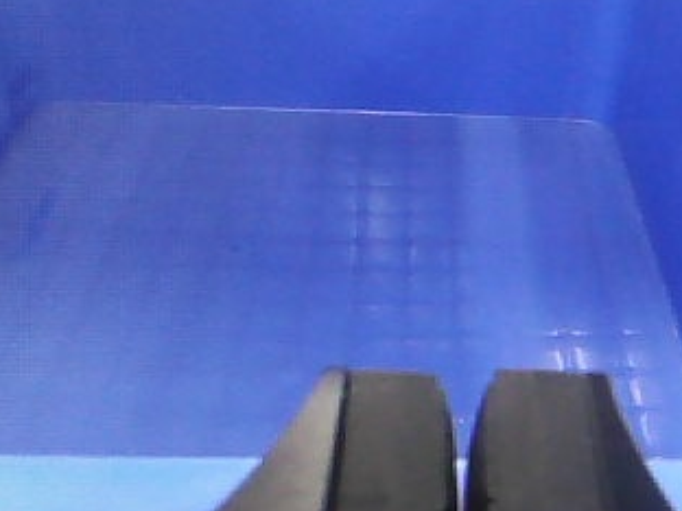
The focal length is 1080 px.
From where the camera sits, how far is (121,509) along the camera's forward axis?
14.3 cm

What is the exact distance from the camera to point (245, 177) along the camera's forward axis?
1.664 feet

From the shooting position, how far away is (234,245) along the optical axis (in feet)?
1.522

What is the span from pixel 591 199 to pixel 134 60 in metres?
0.238

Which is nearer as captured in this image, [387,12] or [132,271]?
[132,271]

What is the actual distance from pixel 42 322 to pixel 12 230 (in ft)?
0.221

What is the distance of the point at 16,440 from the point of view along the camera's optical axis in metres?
0.371

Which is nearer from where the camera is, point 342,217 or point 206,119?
point 342,217

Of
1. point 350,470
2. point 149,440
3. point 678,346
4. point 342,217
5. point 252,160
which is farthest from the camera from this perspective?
point 252,160

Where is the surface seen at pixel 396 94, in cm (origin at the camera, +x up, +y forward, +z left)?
(8.3, 55.1, -2.9)

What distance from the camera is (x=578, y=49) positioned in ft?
1.736

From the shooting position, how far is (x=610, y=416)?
104 mm

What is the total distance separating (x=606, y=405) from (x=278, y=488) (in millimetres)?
34

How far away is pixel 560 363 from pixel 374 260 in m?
0.095

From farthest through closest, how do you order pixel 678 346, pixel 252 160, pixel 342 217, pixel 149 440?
pixel 252 160, pixel 342 217, pixel 678 346, pixel 149 440

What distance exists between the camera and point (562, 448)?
3.84 inches

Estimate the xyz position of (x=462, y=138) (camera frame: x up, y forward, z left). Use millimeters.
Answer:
(59, 536, -61)

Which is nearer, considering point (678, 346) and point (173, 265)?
point (678, 346)

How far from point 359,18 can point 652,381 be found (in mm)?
239

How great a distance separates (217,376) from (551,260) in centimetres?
15.2

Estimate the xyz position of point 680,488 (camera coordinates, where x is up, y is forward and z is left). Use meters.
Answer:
(-0.032, 0.145, -0.046)

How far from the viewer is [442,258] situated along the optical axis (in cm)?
45.5

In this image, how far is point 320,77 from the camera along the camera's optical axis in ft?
1.801
